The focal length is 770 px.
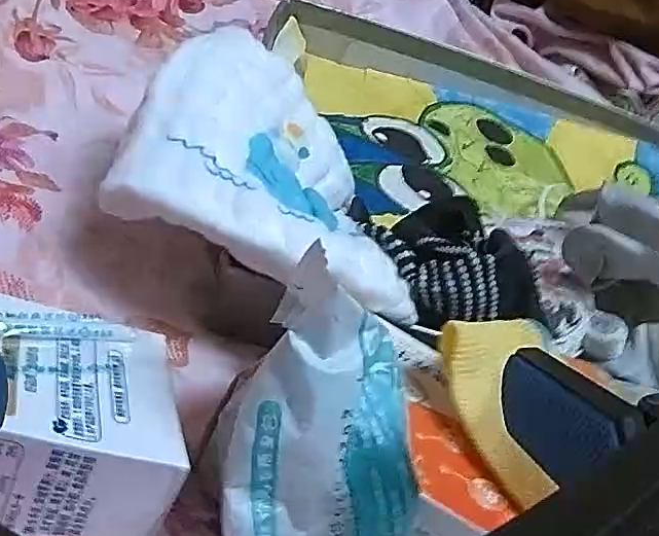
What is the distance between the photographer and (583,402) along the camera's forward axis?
0.386 feet

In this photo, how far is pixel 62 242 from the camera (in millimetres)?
260

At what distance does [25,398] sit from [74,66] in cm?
26.9

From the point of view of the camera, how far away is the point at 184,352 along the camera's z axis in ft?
0.857

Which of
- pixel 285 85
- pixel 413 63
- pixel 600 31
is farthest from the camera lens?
pixel 600 31

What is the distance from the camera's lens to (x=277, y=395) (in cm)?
16.2

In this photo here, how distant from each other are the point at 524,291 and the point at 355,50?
0.245 meters

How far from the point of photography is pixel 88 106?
1.193 feet

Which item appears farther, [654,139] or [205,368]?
[654,139]

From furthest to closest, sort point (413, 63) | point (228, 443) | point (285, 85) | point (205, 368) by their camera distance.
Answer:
point (413, 63), point (285, 85), point (205, 368), point (228, 443)

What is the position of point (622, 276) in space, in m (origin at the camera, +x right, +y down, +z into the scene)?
(0.128, 0.006, 0.320)

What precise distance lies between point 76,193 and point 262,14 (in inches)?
12.34

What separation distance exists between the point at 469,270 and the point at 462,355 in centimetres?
6.0

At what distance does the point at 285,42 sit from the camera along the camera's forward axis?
44.5 cm

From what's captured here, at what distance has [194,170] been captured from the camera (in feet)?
0.789

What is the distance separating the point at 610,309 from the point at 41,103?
0.915ft

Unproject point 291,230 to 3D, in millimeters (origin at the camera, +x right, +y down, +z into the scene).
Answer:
(-12, -12, 244)

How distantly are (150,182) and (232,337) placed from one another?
0.240ft

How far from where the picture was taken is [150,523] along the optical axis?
0.174 metres

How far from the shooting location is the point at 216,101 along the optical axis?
0.873 feet

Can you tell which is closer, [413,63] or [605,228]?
[605,228]

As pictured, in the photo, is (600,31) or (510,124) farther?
(600,31)

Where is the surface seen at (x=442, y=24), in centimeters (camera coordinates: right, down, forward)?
(10.0, -20.6, 63.4)
